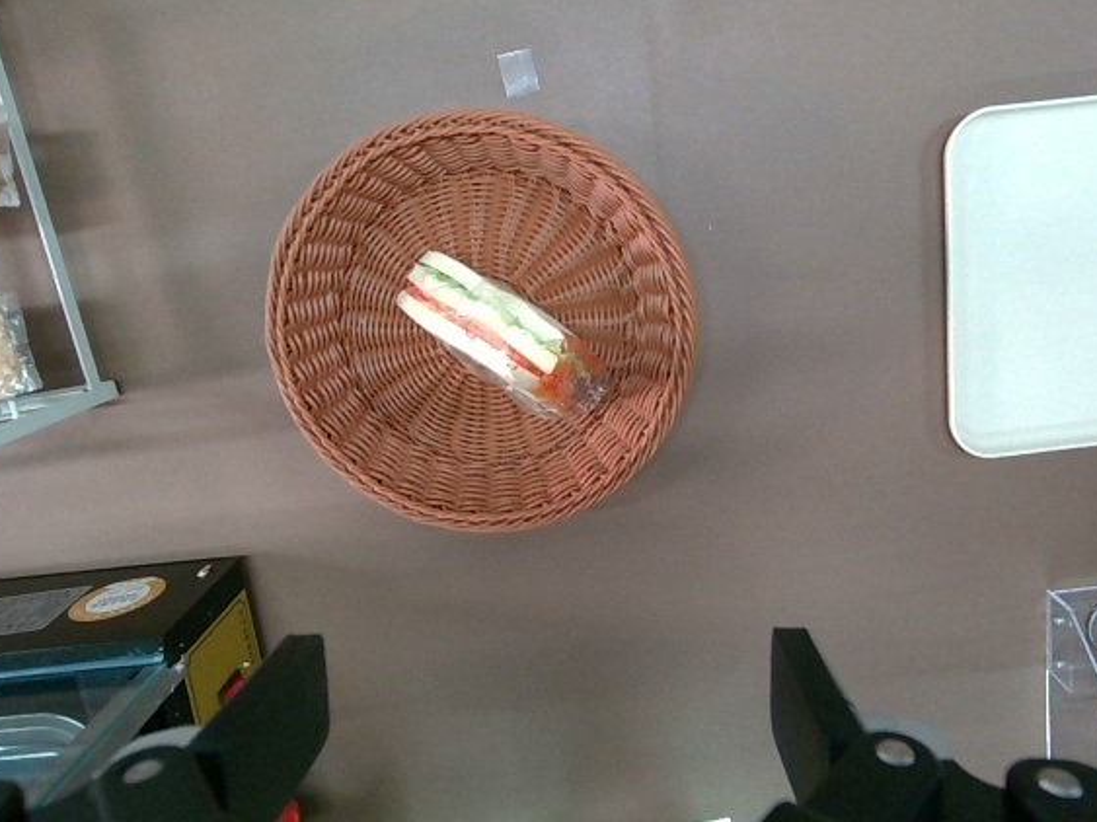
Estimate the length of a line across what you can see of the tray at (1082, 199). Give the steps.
Actual span: about 26.3 cm
Edges: (1080, 98), (1086, 445)
Span in the image = sqrt((1086 - 1080)^2 + (445 - 98)^2) = 347 px
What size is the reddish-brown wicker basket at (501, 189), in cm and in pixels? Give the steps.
Actual span: about 29.3 cm
Edges: (267, 321), (694, 321)
Span in the image = 694 - 267 = 427 px
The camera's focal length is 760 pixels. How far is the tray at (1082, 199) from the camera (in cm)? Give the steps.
Depth = focal length * actual span / span in the image = 760 * 26.3 / 347 = 57.6 cm
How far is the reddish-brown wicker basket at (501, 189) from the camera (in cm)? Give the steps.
Depth = focal length * actual span / span in the image = 760 * 29.3 / 427 = 52.1 cm
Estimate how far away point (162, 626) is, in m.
0.50
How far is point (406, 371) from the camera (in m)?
0.57
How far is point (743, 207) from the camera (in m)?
0.56
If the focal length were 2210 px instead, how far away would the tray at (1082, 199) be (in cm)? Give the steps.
Depth = focal length * actual span / span in the image = 2210 * 26.3 / 347 = 167.5 cm
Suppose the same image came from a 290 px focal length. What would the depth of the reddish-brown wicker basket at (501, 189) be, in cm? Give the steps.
Depth = focal length * actual span / span in the image = 290 * 29.3 / 427 = 19.9 cm
